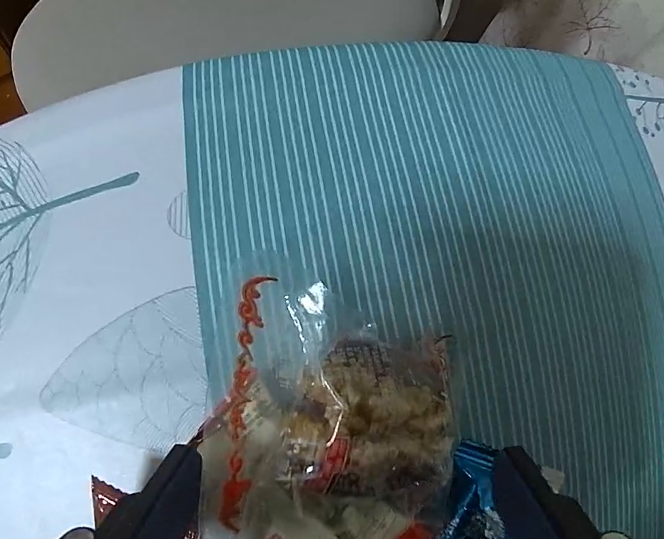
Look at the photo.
Camera-to-spot at (622, 31) range? (Unit: centimeters) approximately 29.7 centimetres
What's the length of the vector from the spot at (622, 31) to the spot at (380, 160)? (Unit: centimeters) approximately 33.5 centimetres
How far does the camera sit from the spot at (380, 160)? (Unit: centimeters) approximately 16.6 centimetres
Report the depth value at the spot at (152, 237). (Unit: centimeters) approximately 15.1 centimetres
From the camera, how far is the spot at (123, 234)? (Unit: centimeters) approximately 15.0 centimetres
Which is closer: the spot at (600, 98), the spot at (302, 215)? the spot at (302, 215)
